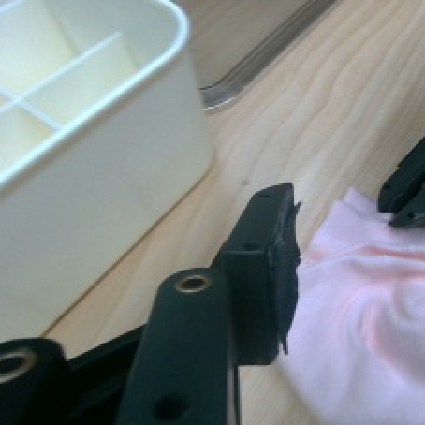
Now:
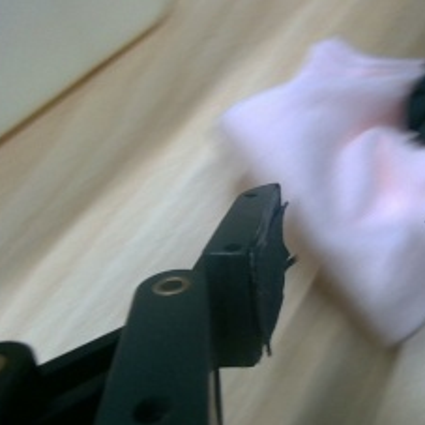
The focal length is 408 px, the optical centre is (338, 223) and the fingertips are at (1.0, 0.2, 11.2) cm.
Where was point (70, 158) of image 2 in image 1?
[142, 300]
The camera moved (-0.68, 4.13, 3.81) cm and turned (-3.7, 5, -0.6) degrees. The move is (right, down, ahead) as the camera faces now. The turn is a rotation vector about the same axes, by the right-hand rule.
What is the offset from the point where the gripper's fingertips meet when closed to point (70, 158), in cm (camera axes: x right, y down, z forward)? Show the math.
Match in image 1: (142, 300)
Lens distortion: small
With the camera's turn undone = (142, 300) rotated by (3.7, -5, 0.6) degrees = (98, 274)
Parallax in y = 274 − 158 = 116 px
Pixels from centre = 274 − 223 = 51 px
Depth = (focal length × move down − pixels from centre × move ahead) ÷ parallax = (408 × 4.13 − 51 × 3.81) ÷ 116 = (1685.04 − 194.31) ÷ 116 = 1490.73 ÷ 116 = 12.9 cm
Right of the camera = (x − centre x) × depth ÷ focal length = (70 − 338) × 12.9 ÷ 408 = -8.5 cm
Down from the camera = (y − centre y) × depth ÷ focal length = (158 − 223) × 12.9 ÷ 408 = -2.1 cm
Offset = (right, down, depth) − fingertips = (-8.5, -2.1, 12.9) − (1.0, 0.2, 11.2) = (-9.5, -2.3, 1.7) cm
Would the fingertips close on that exact spot? no
